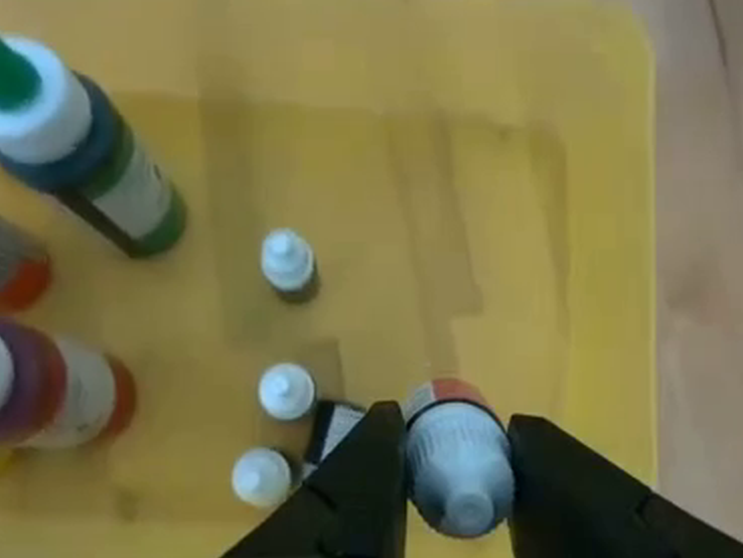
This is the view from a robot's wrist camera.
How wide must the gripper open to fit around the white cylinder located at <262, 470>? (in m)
0.019m
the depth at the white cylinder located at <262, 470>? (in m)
0.200m
